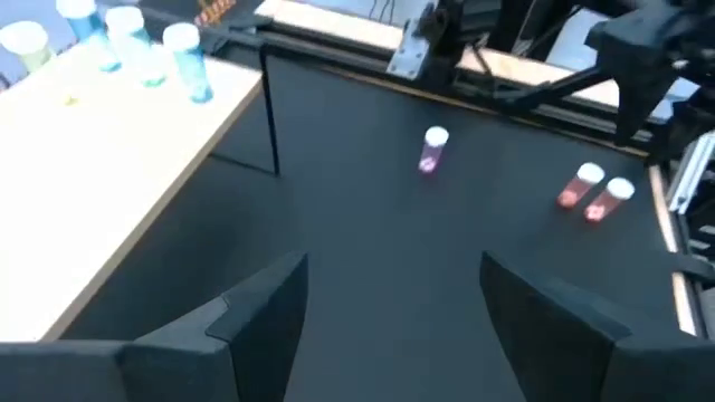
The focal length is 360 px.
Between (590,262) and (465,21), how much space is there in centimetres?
35.9

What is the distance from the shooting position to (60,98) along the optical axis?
324 mm

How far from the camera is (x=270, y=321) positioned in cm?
7.4

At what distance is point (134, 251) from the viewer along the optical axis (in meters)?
0.400

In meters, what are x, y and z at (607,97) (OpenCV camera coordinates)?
(0.420, -0.181, 0.608)

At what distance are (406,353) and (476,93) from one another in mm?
412

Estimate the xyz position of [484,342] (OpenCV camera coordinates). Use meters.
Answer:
(0.127, 0.142, 0.370)

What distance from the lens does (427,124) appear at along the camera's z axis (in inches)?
21.68

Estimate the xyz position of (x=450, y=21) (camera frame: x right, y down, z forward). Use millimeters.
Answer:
(131, -265, 521)

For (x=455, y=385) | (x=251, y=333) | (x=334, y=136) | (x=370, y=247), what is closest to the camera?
(x=251, y=333)

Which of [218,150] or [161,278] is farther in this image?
[218,150]

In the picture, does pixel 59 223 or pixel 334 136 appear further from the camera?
pixel 334 136

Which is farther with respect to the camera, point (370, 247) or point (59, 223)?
point (370, 247)

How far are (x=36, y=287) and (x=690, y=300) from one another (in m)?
0.613

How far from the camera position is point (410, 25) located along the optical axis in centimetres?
67.5

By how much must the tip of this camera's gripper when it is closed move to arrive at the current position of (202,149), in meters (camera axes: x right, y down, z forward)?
(-0.144, -0.066, 0.197)

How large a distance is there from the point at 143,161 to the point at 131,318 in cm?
17.2

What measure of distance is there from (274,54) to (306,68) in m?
0.068

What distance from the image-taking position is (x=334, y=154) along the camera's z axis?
19.79 inches

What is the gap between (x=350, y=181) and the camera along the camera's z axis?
1.566 feet

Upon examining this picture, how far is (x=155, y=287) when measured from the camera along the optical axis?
378 mm

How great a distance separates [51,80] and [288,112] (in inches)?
10.93

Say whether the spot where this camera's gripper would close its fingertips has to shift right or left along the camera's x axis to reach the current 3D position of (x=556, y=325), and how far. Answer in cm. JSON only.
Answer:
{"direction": "right", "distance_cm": 2.9}

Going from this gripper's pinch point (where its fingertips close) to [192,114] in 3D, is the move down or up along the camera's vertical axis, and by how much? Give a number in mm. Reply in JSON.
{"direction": "up", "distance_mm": 101}

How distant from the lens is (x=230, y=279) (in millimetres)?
389

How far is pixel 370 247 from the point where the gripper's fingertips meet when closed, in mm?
316

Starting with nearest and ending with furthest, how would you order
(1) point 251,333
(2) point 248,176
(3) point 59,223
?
(1) point 251,333, (3) point 59,223, (2) point 248,176
